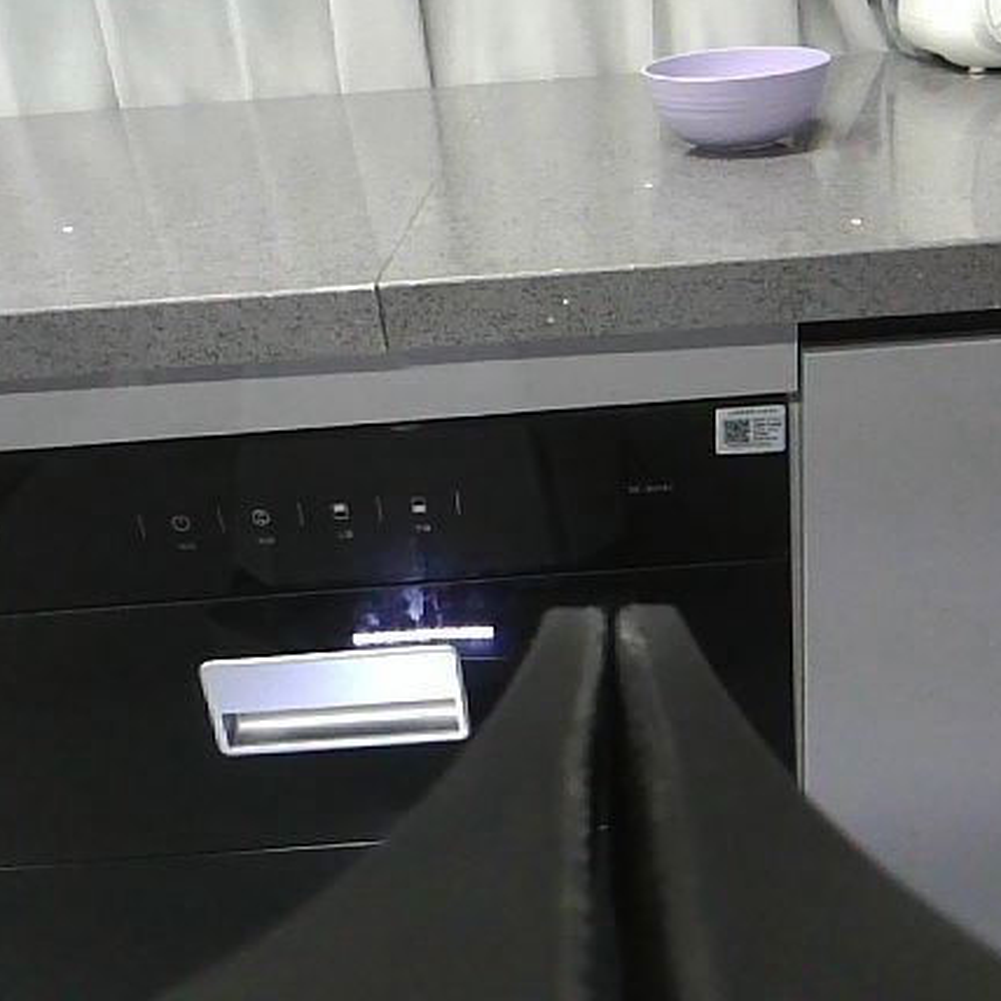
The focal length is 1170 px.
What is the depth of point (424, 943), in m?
0.064
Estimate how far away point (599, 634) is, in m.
0.110
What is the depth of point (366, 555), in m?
0.721
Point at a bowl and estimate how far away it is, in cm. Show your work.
Position in the image: (733, 99)
Opposite edges: (653, 98), (817, 98)
Apparent size = 817 − 653 = 164 px
True size ≈ 11.3 cm
Distance from the camera = focal length × true size / apparent size = 1170 × 11.3 / 164 = 80.6 cm
